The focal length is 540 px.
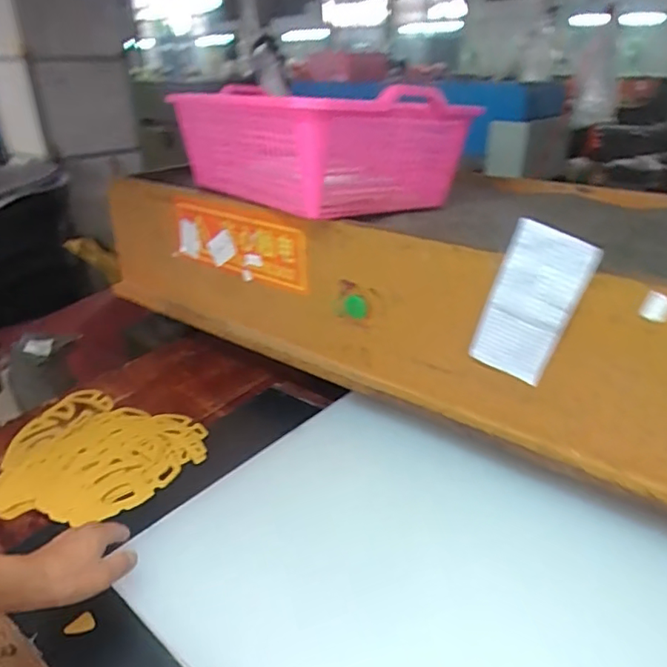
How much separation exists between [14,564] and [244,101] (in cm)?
67.4

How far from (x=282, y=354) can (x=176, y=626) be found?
1.608 ft

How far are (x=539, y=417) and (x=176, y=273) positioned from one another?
2.871ft

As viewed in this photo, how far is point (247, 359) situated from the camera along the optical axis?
121.7 cm

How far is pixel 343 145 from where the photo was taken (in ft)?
2.627

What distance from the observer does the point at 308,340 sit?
1027mm

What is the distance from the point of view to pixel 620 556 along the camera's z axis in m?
0.678

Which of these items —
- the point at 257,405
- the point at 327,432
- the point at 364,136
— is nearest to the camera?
the point at 364,136

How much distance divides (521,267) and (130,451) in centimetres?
68.0

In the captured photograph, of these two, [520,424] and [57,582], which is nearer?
[57,582]

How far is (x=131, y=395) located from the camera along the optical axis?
1.085 m

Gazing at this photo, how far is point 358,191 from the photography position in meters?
0.867

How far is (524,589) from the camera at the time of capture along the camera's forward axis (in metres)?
0.727

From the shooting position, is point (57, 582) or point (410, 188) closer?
point (57, 582)

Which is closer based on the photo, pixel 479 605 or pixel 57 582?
pixel 57 582

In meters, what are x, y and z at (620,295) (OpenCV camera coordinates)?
(0.332, -0.044, 0.623)

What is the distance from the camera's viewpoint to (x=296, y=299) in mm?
1000

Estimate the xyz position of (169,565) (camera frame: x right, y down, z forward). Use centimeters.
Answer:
(-22.6, 32.0, 74.3)

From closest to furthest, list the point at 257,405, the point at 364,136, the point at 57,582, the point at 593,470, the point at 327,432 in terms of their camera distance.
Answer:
the point at 57,582, the point at 593,470, the point at 364,136, the point at 327,432, the point at 257,405

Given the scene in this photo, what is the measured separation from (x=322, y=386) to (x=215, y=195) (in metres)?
0.443

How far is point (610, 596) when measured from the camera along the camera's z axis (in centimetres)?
66.6

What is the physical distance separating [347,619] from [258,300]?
59.2 cm

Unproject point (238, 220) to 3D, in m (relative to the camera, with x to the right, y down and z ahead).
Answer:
(-0.179, -0.212, 1.013)
